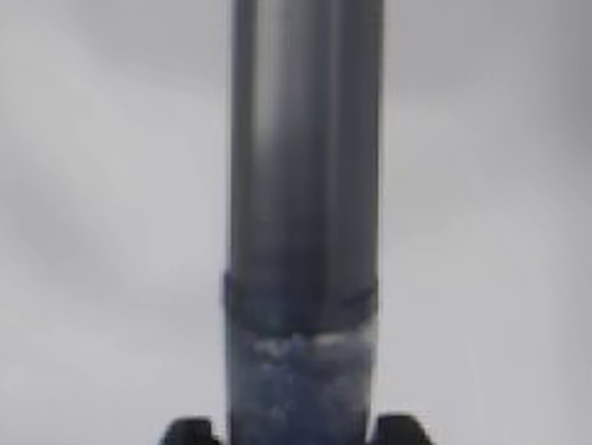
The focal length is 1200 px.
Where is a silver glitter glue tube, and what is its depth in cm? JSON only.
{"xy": [300, 288], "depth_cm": 9.9}
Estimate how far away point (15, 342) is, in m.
0.226
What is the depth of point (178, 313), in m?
0.219
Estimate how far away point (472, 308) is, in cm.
20.9
